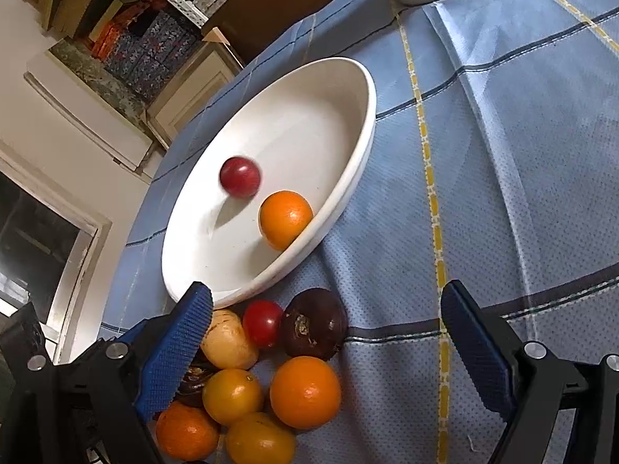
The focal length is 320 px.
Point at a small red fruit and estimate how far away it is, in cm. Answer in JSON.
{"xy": [240, 178], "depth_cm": 27.2}
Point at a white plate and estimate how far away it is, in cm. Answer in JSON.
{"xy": [306, 131], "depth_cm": 29.4}
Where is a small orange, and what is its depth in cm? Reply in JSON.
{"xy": [185, 431], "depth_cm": 15.0}
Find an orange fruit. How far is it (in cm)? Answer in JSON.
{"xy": [304, 391], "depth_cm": 12.5}
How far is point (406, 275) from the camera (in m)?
0.160
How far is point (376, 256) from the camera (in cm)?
17.9
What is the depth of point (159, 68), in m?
1.328
